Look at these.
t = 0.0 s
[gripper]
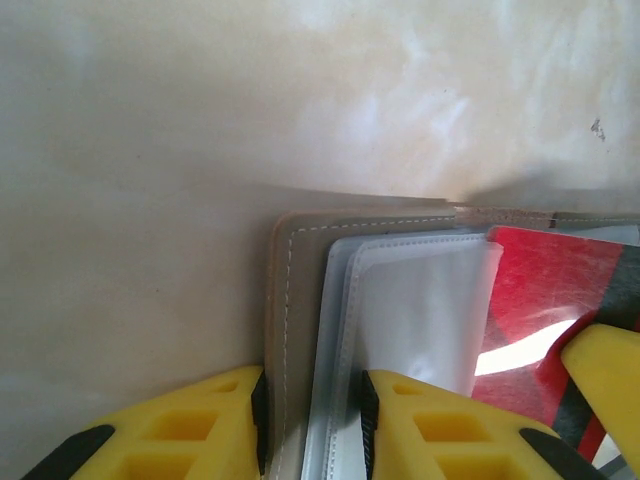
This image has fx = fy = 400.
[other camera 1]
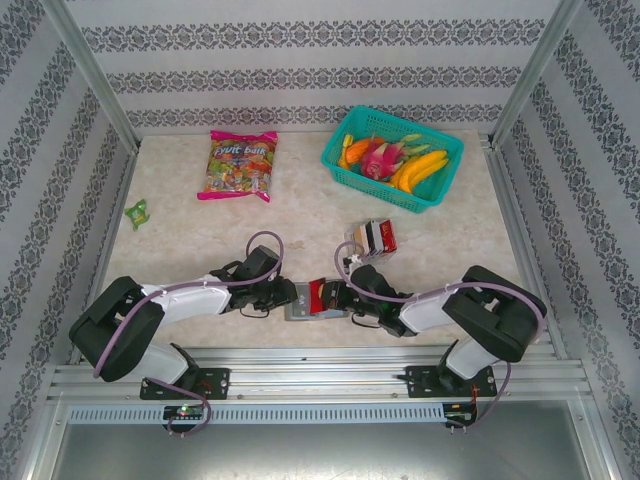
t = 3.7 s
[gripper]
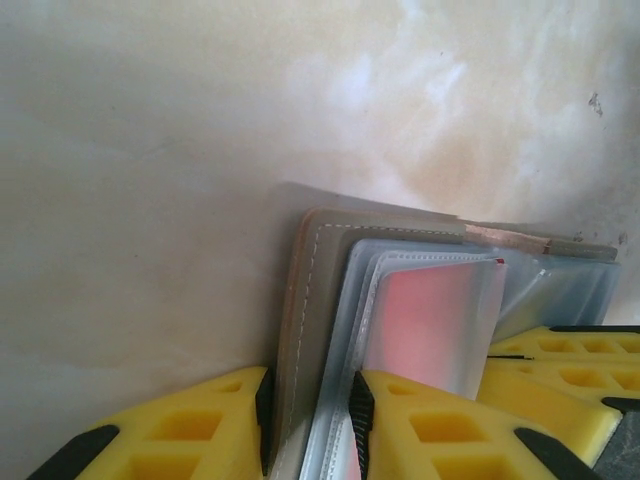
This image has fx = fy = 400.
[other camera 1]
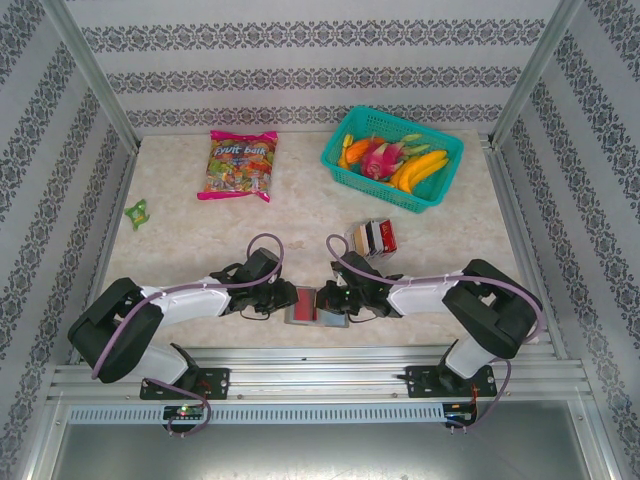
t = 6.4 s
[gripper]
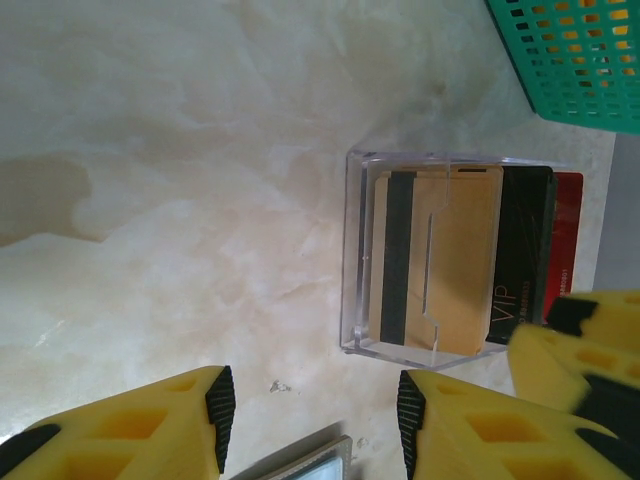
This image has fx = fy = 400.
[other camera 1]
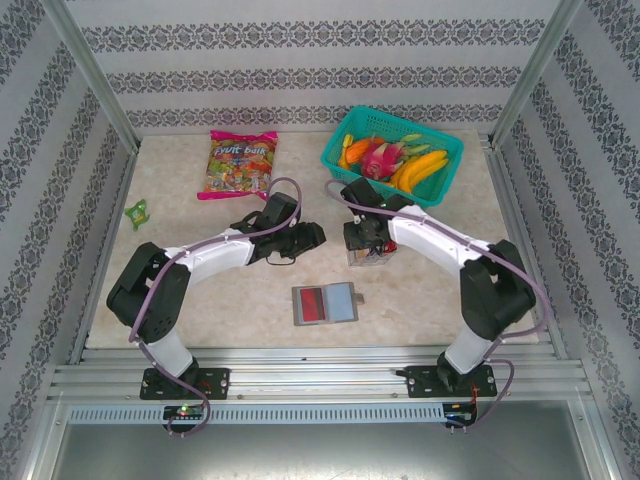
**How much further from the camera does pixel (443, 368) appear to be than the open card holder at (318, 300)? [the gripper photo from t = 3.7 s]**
0.028 meters, approximately.

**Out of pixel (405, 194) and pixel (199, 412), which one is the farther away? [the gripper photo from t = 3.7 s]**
Pixel (405, 194), it's more distant.

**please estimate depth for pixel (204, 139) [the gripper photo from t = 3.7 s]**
I'd say 0.070 meters.

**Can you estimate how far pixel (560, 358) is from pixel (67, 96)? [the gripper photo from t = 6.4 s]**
Approximately 0.172 meters.

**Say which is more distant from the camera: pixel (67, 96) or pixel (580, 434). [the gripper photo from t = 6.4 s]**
Pixel (67, 96) is further away.

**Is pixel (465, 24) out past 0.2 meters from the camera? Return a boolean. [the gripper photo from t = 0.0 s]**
false

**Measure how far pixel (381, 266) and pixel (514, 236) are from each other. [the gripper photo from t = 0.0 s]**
roughly 0.041 meters

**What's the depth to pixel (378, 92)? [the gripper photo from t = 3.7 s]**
0.088 meters or so.

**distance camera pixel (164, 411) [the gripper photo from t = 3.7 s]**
Around 0.069 meters.

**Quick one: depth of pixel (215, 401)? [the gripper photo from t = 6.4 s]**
Roughly 0.080 meters.

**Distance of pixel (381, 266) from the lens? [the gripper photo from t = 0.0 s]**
Maybe 0.088 meters.

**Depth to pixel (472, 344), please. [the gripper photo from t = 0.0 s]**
About 0.111 meters.

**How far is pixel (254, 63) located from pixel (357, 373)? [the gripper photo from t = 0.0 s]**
Roughly 0.070 meters in a straight line.

